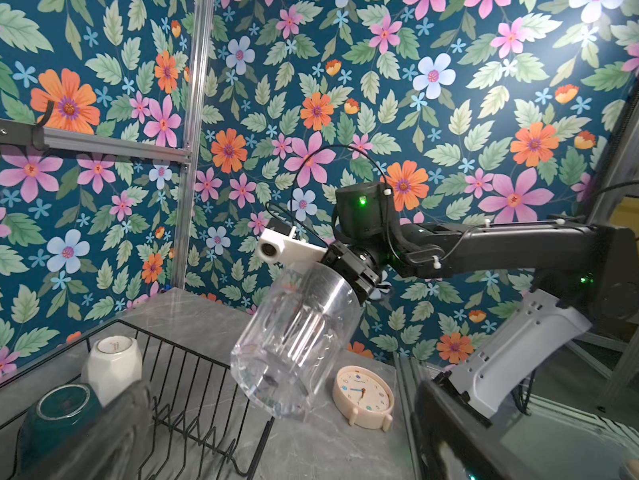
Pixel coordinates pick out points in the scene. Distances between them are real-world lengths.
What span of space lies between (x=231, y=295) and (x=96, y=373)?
1.766ft

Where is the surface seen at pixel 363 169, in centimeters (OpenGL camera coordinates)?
(11.0, 17.4, -73.2)

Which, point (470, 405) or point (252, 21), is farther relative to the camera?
point (252, 21)

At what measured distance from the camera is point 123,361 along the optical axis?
34.7 cm

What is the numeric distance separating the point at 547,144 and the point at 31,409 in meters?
0.982

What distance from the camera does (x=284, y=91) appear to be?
724 millimetres

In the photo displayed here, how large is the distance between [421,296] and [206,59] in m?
0.865

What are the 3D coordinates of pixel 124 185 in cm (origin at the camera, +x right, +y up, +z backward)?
(-47.2, 12.3, -59.2)

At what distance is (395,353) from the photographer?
809mm

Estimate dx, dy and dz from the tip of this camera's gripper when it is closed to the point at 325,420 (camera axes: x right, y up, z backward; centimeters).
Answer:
(2.3, -27.7, -43.3)

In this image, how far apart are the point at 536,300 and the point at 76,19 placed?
0.853 m

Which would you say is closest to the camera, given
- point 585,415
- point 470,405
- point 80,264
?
point 470,405

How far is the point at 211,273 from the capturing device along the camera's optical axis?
0.862 meters

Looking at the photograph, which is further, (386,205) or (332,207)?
(332,207)

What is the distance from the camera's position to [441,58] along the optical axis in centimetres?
66.5

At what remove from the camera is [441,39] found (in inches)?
25.88

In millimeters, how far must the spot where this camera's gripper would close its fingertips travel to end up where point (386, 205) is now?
296

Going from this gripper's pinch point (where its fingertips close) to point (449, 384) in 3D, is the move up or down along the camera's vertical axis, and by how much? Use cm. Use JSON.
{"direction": "down", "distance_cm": 16.0}

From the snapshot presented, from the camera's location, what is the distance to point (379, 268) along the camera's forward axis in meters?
0.356

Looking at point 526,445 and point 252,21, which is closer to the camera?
point 526,445

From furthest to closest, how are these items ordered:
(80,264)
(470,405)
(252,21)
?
1. (252,21)
2. (80,264)
3. (470,405)

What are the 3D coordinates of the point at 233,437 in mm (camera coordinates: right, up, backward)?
(-148, -313, -436)

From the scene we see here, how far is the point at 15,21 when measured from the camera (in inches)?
13.30

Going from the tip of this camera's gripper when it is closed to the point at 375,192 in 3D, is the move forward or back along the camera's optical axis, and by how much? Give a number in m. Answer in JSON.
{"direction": "forward", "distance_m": 0.259}

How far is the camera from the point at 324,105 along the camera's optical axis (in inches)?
28.22

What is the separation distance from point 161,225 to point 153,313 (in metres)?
0.241

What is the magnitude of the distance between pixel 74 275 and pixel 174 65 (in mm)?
539
